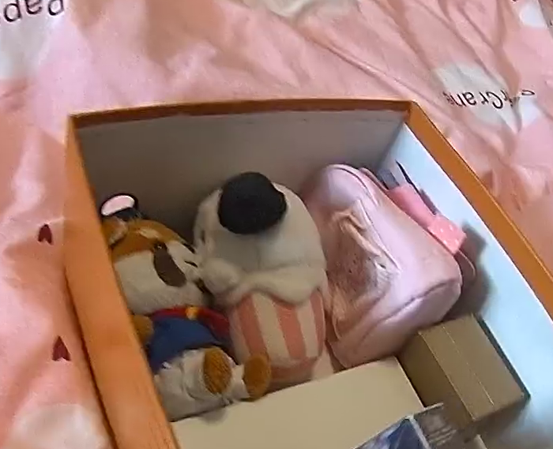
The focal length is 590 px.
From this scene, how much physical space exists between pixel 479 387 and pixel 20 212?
0.297 metres

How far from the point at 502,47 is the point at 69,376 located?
27.72 inches

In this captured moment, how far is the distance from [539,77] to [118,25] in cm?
53.9

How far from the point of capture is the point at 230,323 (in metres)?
0.306

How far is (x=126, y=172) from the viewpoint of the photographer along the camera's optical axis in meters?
0.310

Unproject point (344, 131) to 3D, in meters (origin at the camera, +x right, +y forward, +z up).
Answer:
(0.041, 0.358, 0.058)

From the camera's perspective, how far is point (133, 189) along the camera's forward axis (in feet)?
1.053

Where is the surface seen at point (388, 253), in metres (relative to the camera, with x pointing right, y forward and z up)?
(0.060, 0.316, -0.015)

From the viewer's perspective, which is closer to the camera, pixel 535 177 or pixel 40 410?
pixel 40 410

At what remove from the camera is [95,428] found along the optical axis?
0.269 m

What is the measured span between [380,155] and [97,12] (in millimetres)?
247

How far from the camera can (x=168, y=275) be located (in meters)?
0.291

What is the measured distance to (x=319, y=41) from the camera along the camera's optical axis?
0.571m

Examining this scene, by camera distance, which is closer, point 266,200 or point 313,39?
point 266,200

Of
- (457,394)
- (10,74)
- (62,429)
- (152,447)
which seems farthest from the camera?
(10,74)

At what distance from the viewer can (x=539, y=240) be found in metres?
0.384

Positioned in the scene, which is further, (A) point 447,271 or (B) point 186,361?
(A) point 447,271

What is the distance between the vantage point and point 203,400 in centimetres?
26.4

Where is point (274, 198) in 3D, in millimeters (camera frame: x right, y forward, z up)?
(-1, 296, 13)

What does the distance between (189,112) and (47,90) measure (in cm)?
18.8

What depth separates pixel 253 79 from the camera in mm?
464

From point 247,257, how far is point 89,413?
112 millimetres

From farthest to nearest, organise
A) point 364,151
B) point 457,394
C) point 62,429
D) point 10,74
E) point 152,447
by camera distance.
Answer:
1. point 10,74
2. point 364,151
3. point 457,394
4. point 62,429
5. point 152,447
